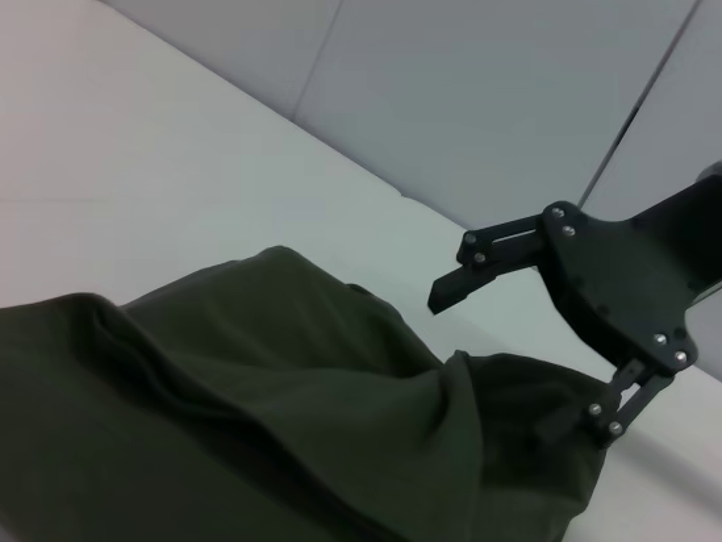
Need to know the nearer one: the shirt at x=250, y=420 or pixel x=718, y=300.
Answer:
the shirt at x=250, y=420
At what distance from the camera does pixel x=520, y=536 appear, in millimeters?
Answer:
roughly 368 mm
What's the camera's distance to pixel x=518, y=28, in millimeters?
Answer:
roughly 854 mm
Is pixel x=287, y=7 at less than 2000 mm from the camera?
Answer:
yes
What is the distance between the camera and pixel x=372, y=346, in millimeters?
Answer:
roughly 445 mm
